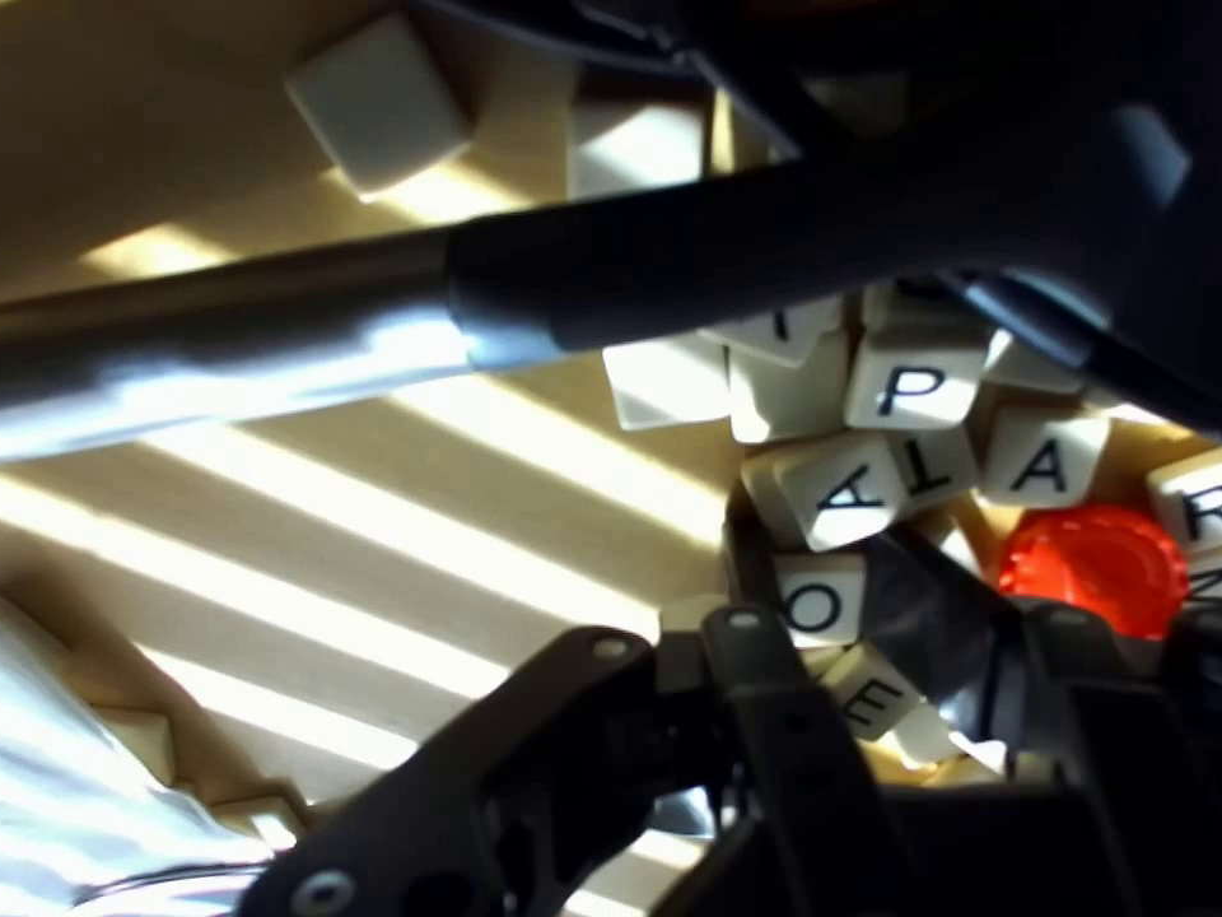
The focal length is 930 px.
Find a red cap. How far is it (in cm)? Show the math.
Location: (1091, 558)
Edges: (1015, 533), (1187, 593)
Apparent size = √((1187 - 1015)² + (593 - 533)²) = 182 px
Physical size ≈ 3.2 cm
Depth = focal length · physical size / apparent size = 930 · 3.2 / 182 = 16.4 cm
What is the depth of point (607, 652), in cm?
11.8
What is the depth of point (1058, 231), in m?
0.120
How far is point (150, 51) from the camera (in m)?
0.125
